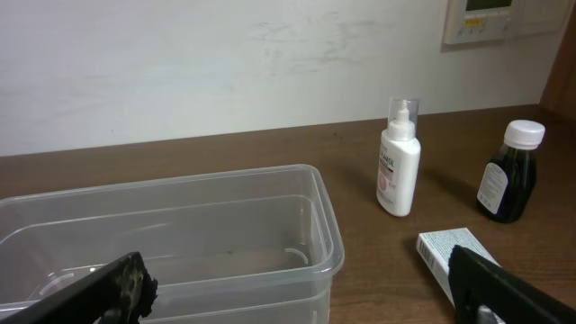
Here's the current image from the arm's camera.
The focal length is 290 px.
> Before I do anything, I need to know how wide the white pump bottle is. Roughly is fine. Tell me briefly.
Measured across, the white pump bottle comes to 4cm.
> What is the length of the white pump bottle at its widest or tallest, whichever is longer? Roughly is fine. Tell me briefly.
End to end, the white pump bottle spans about 14cm.
> Judging from the image, how far is the white cap at x=524, y=135 from the white pump bottle at x=399, y=164? Roughly is fine. Answer in a sentence.
The 3D distance between the white cap and the white pump bottle comes to 12cm.
